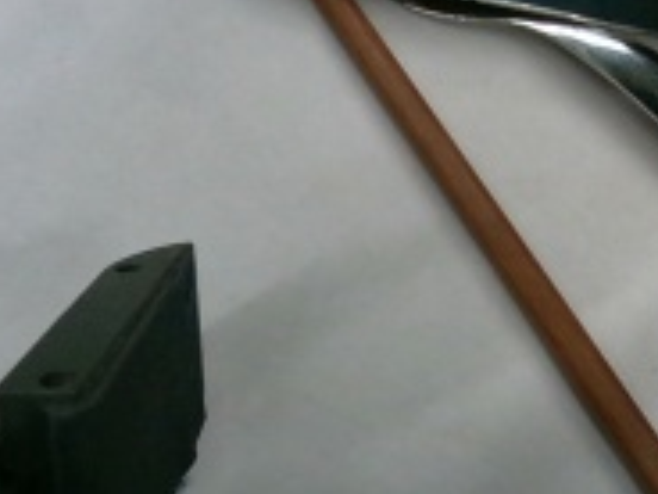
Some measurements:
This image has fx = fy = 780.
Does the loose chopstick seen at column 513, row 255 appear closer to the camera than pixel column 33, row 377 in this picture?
No
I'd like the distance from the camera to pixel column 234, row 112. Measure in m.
0.131 m
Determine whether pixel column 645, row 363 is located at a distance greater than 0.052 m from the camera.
Yes
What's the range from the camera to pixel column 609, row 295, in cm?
13.0 cm
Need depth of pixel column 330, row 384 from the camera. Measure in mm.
126 mm
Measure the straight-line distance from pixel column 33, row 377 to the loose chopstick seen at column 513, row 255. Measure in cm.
8.3 cm
